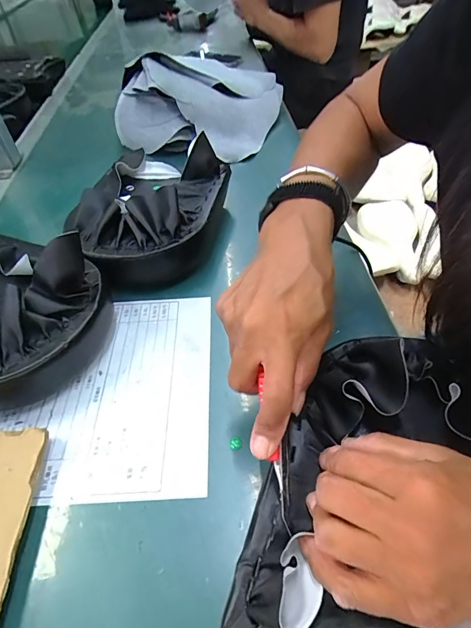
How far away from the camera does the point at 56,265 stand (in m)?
0.332

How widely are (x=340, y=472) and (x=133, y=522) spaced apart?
15.9cm

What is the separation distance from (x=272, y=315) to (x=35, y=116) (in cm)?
88.2

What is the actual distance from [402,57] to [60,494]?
0.422 metres

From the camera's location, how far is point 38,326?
31.9 cm

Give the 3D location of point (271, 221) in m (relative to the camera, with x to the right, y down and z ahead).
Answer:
(0.027, -0.068, 0.279)

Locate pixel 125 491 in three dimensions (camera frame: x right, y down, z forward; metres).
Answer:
(-0.082, 0.133, 0.281)

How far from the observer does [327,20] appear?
3.228 ft

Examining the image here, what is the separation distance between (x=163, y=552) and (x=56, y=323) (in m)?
0.198

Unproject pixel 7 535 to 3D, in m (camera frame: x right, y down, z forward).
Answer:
(-0.152, 0.148, 0.250)

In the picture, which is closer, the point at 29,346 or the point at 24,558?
the point at 24,558

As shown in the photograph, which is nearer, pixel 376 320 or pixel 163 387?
pixel 163 387

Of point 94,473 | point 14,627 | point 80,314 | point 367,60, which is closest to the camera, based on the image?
point 14,627

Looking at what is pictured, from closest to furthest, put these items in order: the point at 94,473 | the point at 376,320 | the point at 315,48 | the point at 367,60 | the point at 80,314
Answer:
the point at 94,473 → the point at 80,314 → the point at 376,320 → the point at 315,48 → the point at 367,60

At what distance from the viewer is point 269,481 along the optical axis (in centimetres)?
23.8

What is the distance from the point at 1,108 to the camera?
76.6 centimetres

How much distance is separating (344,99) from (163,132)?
0.388 metres

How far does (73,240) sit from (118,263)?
0.071m

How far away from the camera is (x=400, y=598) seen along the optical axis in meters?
0.166

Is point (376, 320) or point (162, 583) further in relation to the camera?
point (376, 320)

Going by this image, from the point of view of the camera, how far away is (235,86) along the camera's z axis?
2.333 feet

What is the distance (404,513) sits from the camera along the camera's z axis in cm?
16.6

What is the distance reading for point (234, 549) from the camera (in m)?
0.253
